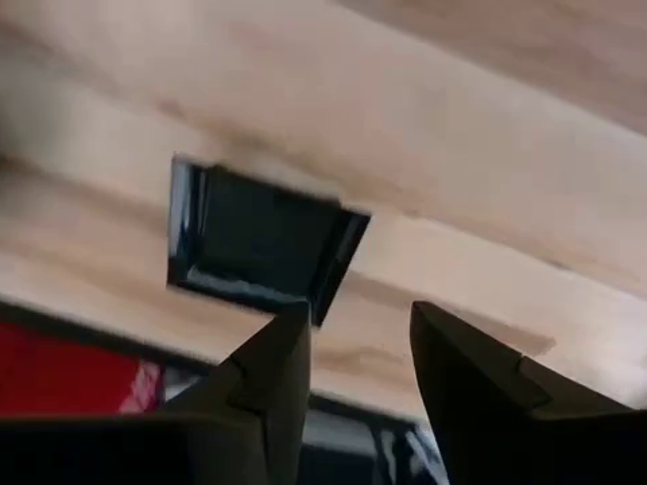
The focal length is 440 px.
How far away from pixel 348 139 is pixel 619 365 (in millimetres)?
165

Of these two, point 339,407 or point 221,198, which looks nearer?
point 221,198

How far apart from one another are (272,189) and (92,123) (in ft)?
0.210

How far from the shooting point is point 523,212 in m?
0.147

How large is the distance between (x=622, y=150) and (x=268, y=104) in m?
0.106

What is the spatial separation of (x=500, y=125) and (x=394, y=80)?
3.5 cm

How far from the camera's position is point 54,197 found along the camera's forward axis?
0.554 ft

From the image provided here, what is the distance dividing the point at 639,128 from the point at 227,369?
0.130 meters

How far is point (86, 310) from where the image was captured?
0.218 metres

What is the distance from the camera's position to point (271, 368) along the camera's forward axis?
70mm

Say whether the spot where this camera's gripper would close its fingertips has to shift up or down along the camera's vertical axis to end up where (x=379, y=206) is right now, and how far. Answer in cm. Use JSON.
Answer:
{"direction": "up", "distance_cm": 3.1}

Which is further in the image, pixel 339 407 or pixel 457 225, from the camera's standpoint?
pixel 339 407

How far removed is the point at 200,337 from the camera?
0.726 feet

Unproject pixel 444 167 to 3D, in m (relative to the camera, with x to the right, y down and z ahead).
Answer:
(0.039, -0.024, 0.139)

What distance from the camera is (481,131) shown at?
0.426 ft

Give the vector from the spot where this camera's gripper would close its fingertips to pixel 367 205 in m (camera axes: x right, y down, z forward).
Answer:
(0.004, -0.032, 0.044)

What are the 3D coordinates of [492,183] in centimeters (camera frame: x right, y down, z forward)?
(5.5, -1.9, 14.1)

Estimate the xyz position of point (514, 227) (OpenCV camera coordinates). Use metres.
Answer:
(0.067, -0.005, 0.152)

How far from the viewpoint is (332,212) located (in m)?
0.149

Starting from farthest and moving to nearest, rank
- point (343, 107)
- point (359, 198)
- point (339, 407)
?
point (339, 407) > point (359, 198) > point (343, 107)

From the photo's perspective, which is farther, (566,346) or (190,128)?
(566,346)

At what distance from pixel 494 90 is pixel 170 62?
93mm

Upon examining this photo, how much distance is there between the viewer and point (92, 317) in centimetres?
22.1

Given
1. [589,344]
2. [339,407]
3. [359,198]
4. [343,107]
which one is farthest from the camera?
[339,407]

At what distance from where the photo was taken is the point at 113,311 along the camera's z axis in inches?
8.46

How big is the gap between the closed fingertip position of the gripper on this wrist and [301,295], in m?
0.068

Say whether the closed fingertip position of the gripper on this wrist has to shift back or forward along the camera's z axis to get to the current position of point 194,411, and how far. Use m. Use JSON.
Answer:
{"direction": "back", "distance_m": 0.053}
